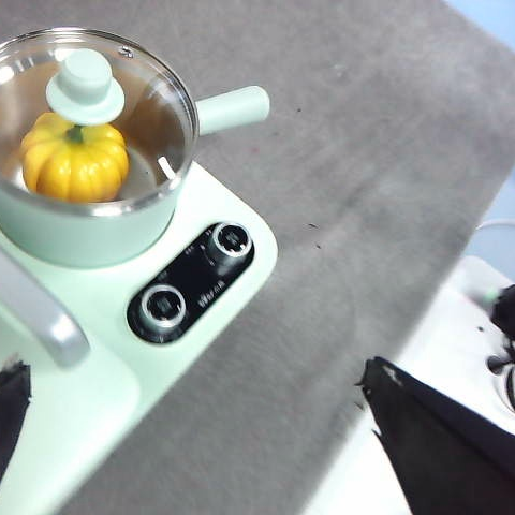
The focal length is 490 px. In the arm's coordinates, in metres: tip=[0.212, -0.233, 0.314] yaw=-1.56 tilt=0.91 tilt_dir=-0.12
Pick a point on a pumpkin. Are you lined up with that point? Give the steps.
Pumpkin: pixel (73, 163)
Spot straight below the gripper: (137, 495)
Gap right in the picture ≈ -0.066 m
Gap up in the picture ≈ 0.205 m
Picture right, in the arm's axes = (cos(yaw), sin(yaw)) = (cos(-1.56), sin(-1.56)) = (0.011, -1.000)
Picture up, in the arm's axes = (-sin(yaw), cos(yaw)) = (1.000, 0.011)
Move = gap right · picture right + gap up · picture up = -0.066 · (0.011, -1.000) + 0.205 · (1.000, 0.011) = (0.204, 0.068) m
Goal = tip + move = (0.212, -0.233) + (0.204, 0.068) = (0.416, -0.165) m
Length of the move = √(0.204² + 0.068²) = 0.215 m
Lined up (within 0.02 m)? 0.215 ≥ 0.02, so no
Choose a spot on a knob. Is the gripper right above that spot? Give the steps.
Knob: pixel (163, 306)
Spot straight below the gripper: (137, 495)
Gap right in the picture ≈ 0.007 m
Gap up in the picture ≈ 0.118 m
Picture right, in the arm's axes = (cos(yaw), sin(yaw)) = (cos(-1.56), sin(-1.56)) = (0.011, -1.000)
Picture up, in the arm's axes = (-sin(yaw), cos(yaw)) = (1.000, 0.011)
Move = gap right · picture right + gap up · picture up = 0.007 · (0.011, -1.000) + 0.118 · (1.000, 0.011) = (0.118, -0.006) m
Goal = tip + move = (0.212, -0.233) + (0.118, -0.006) = (0.330, -0.239) m
Length of the move = √(0.118² + (-0.006)²) = 0.118 m
Lined up (within 0.02 m)? 0.118 ≥ 0.02, so no
